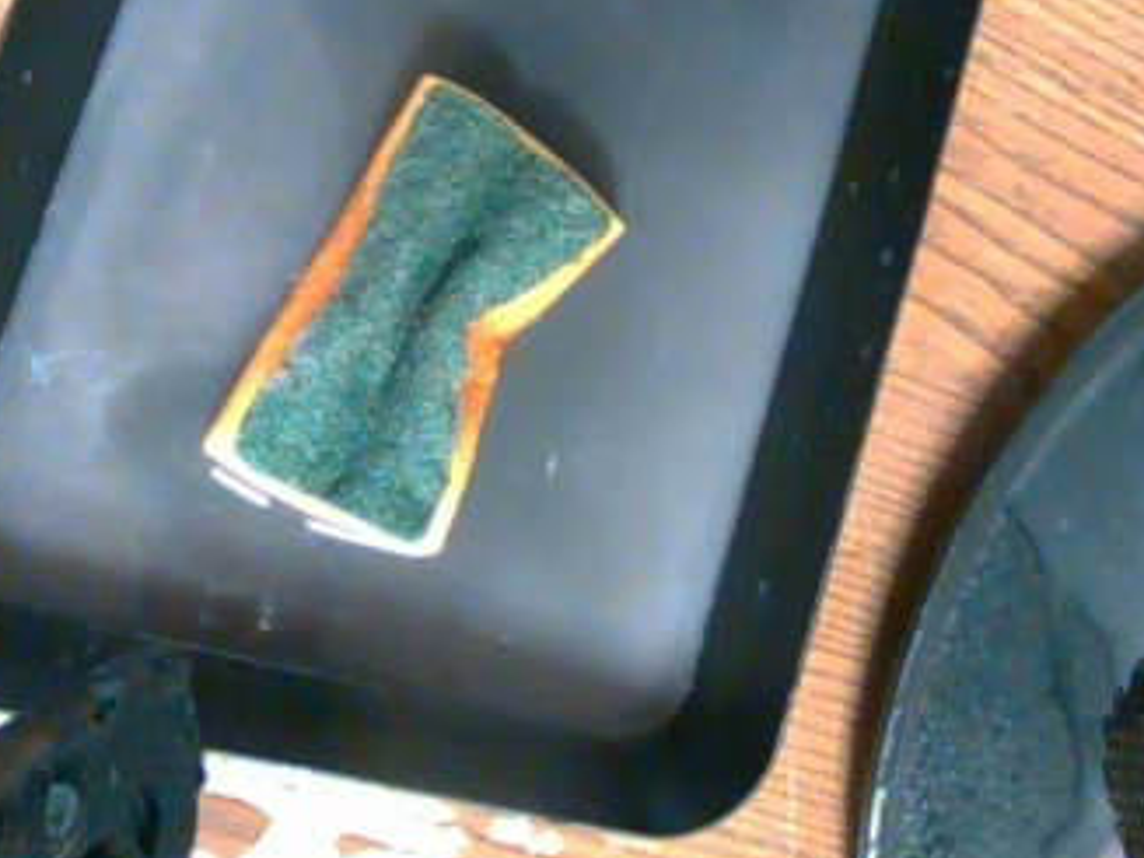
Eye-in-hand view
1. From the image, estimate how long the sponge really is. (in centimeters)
9.1 cm
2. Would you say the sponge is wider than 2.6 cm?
yep
